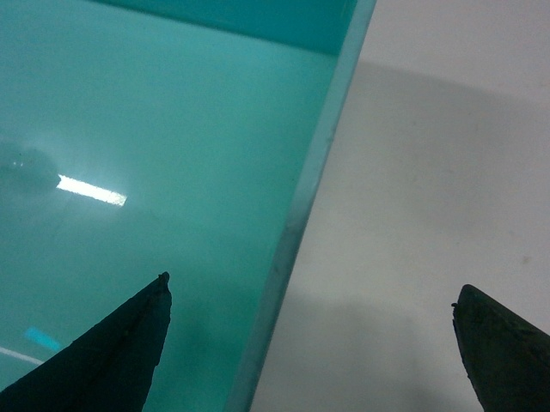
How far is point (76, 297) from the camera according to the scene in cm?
15.6

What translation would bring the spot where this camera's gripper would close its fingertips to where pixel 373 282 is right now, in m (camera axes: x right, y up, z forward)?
(0.032, -0.008, 0.053)

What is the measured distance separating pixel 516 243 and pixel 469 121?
0.07 meters

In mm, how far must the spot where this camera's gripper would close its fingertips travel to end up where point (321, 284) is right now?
55

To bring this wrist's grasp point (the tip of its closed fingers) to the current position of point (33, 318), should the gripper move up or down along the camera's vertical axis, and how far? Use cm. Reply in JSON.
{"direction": "down", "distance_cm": 2.5}

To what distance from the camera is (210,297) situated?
0.15 m

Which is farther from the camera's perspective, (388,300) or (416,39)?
(416,39)

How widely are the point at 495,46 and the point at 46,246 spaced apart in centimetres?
25.5

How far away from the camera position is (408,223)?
0.16m

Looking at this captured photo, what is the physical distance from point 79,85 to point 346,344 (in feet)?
0.63

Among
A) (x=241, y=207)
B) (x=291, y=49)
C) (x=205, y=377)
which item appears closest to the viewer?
(x=205, y=377)

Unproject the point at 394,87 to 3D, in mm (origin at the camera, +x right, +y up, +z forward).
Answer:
(60, 67, 182)

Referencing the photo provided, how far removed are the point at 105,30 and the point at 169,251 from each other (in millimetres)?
137

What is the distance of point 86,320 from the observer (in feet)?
0.50

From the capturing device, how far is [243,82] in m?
0.18

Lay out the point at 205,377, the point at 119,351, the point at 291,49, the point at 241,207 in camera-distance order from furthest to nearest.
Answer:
the point at 291,49, the point at 241,207, the point at 205,377, the point at 119,351

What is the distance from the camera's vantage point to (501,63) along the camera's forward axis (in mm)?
184

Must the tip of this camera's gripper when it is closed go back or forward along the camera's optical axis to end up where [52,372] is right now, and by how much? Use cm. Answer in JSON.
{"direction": "back", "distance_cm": 3.6}

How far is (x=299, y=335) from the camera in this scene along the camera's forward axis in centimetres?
14.9

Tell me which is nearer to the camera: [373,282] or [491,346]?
[491,346]

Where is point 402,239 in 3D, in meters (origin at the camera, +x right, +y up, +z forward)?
(0.056, -0.012, 0.159)

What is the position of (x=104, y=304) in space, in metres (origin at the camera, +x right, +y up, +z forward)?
(-0.080, -0.041, 0.154)

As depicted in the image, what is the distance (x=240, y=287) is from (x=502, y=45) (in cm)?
19.0

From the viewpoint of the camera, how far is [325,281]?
155mm

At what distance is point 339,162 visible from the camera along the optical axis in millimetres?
171

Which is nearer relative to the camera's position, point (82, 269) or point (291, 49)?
point (82, 269)
